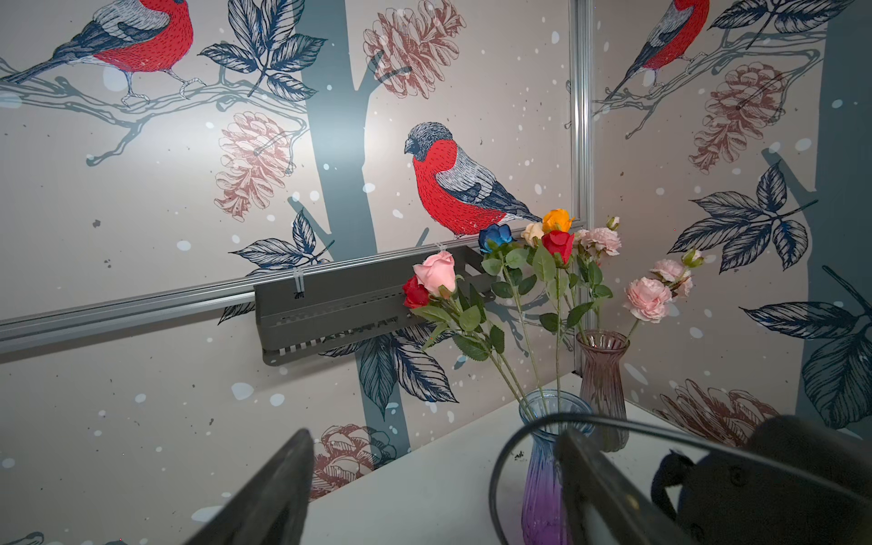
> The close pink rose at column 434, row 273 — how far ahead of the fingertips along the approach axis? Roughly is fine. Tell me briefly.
30 cm along the approach axis.
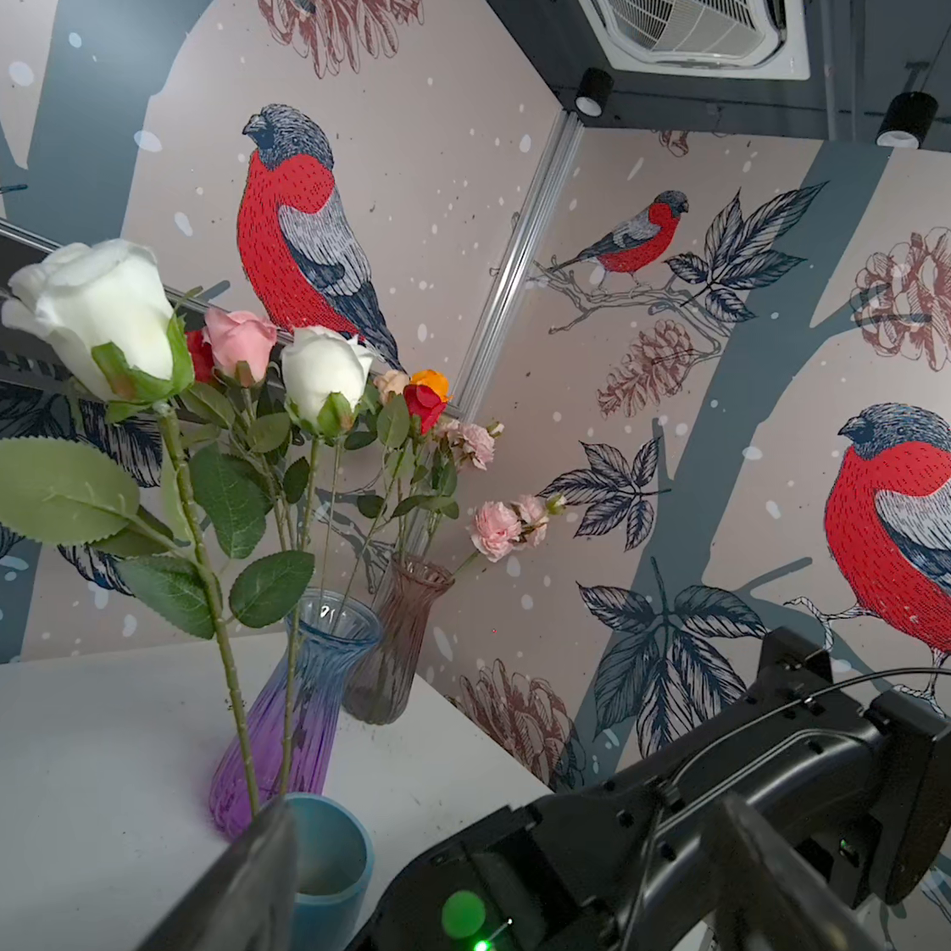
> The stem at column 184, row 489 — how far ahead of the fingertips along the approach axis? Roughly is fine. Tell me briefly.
16 cm along the approach axis.
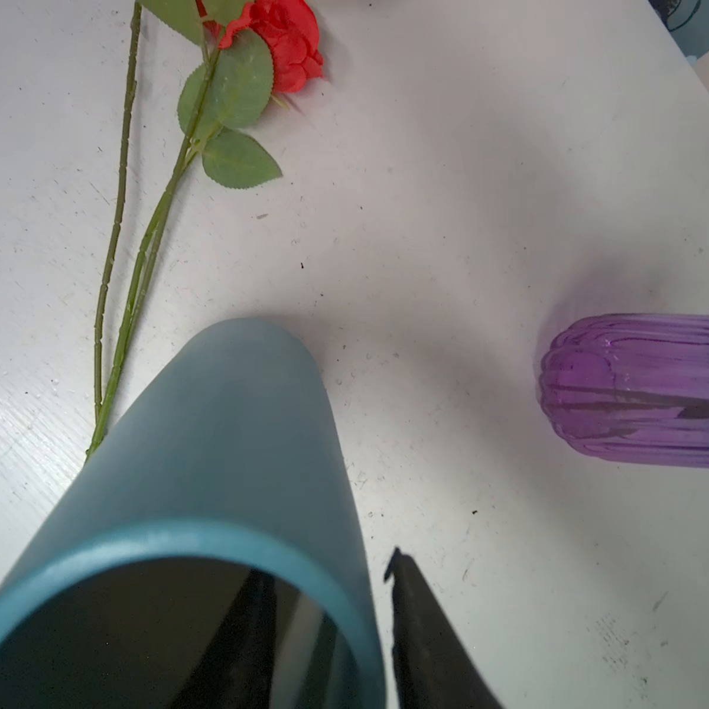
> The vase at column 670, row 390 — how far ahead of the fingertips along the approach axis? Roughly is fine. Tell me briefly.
13 cm along the approach axis.
